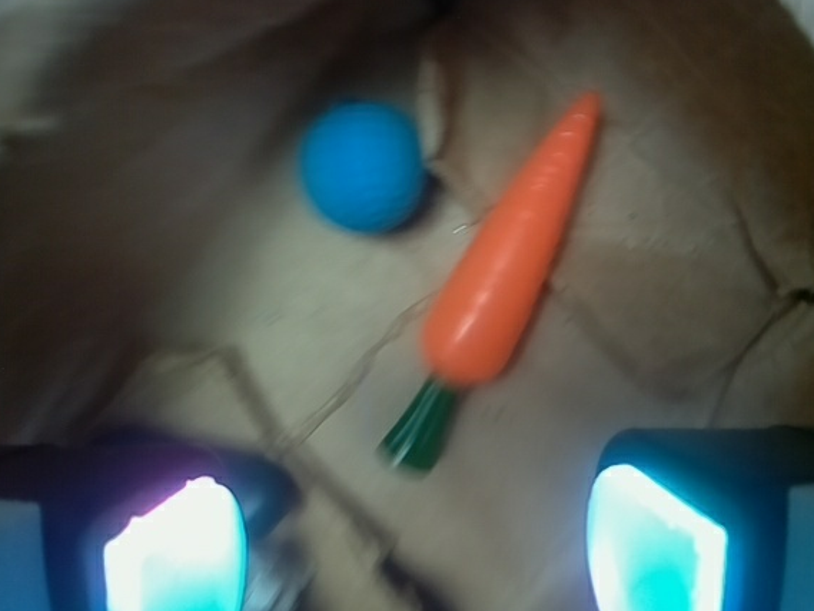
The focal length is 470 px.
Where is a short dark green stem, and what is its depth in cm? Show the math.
Pixel: (421, 427)
Edges: (396, 467), (455, 389)
Apparent size = sqrt((455 - 396)**2 + (467 - 389)**2) = 98 px
Real size ~ 3.1 cm
Depth = focal length * real size / apparent size = 470 * 3.1 / 98 = 14.9 cm
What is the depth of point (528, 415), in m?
0.156
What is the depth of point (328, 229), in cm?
16.4
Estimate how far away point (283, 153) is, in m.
0.161
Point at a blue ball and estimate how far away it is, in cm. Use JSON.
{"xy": [364, 166], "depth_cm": 12.8}
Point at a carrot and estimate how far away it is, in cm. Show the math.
Pixel: (511, 268)
Edges: (404, 461), (594, 95)
Apparent size = sqrt((594 - 404)**2 + (461 - 95)**2) = 412 px
Real size ~ 12.5 cm
Depth = focal length * real size / apparent size = 470 * 12.5 / 412 = 14.3 cm
